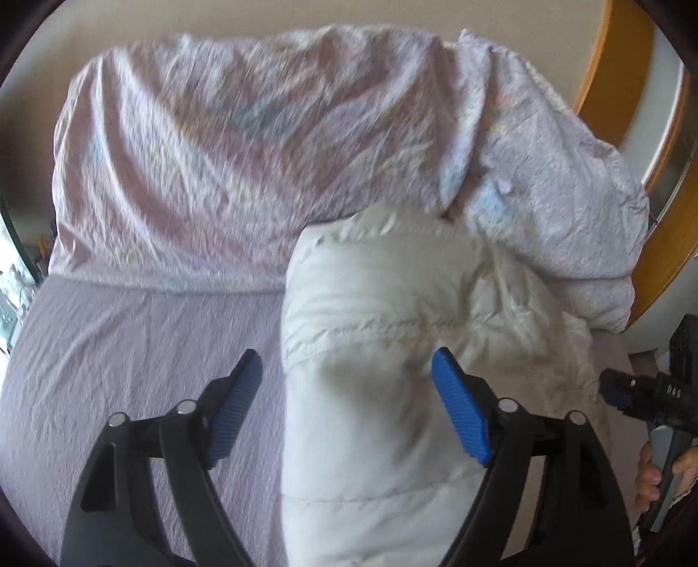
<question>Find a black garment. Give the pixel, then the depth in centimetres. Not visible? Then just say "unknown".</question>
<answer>unknown</answer>
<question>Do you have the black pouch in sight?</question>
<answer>no</answer>
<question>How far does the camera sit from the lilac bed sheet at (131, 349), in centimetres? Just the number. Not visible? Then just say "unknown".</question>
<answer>19.6</answer>
